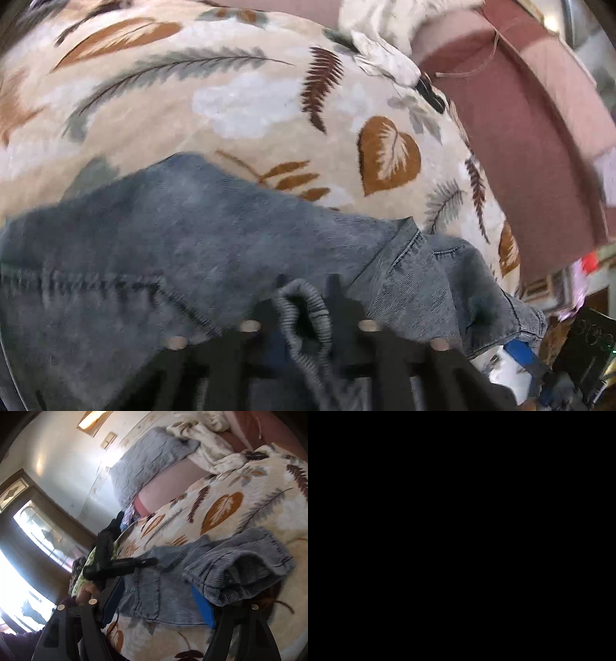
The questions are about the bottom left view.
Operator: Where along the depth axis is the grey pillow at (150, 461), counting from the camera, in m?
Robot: 0.516 m
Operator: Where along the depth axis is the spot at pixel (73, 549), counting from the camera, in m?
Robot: 1.148 m
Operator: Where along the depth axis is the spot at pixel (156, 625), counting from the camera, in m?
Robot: 0.211 m
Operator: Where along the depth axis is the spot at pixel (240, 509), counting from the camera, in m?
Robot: 0.230 m
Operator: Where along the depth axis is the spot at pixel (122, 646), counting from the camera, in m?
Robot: 0.231 m
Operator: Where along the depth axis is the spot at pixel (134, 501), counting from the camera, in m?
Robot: 0.774 m
